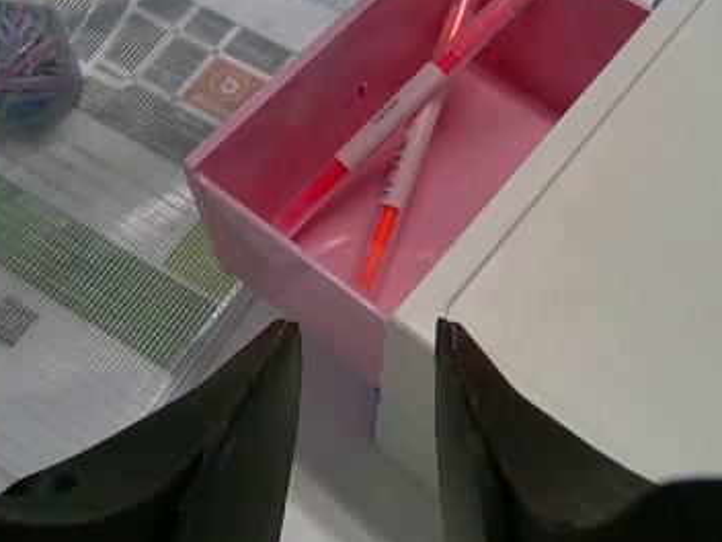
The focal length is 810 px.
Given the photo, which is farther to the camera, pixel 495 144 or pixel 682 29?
pixel 495 144

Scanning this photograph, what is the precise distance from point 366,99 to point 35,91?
19.7 centimetres

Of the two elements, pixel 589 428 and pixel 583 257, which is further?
pixel 583 257

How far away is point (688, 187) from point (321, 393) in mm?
193

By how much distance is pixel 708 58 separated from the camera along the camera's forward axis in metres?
0.251

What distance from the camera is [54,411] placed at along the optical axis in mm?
358

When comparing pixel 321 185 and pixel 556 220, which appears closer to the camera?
pixel 556 220

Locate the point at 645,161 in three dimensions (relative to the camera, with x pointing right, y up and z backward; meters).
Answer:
(0.085, 0.033, -0.236)

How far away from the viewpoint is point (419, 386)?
23.9 centimetres

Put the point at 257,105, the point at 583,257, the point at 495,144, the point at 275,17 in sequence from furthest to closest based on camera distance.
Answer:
the point at 275,17 > the point at 495,144 > the point at 257,105 > the point at 583,257

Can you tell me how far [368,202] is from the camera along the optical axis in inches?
11.88

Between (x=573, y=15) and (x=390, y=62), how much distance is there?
0.070m

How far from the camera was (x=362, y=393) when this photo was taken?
367 mm

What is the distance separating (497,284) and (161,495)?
0.156 meters

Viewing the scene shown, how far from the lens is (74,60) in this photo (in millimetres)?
417

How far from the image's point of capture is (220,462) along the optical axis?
0.086 meters

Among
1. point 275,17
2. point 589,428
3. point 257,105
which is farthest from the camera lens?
point 275,17

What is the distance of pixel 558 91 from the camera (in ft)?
1.053

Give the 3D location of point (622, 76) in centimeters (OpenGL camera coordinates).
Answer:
(8.2, 6.1, -24.7)

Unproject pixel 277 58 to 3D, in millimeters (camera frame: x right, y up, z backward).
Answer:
(-45, 116, -439)

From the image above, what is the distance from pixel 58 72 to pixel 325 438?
22.4cm

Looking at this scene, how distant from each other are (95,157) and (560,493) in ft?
1.244

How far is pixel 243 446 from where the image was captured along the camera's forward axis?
0.321ft
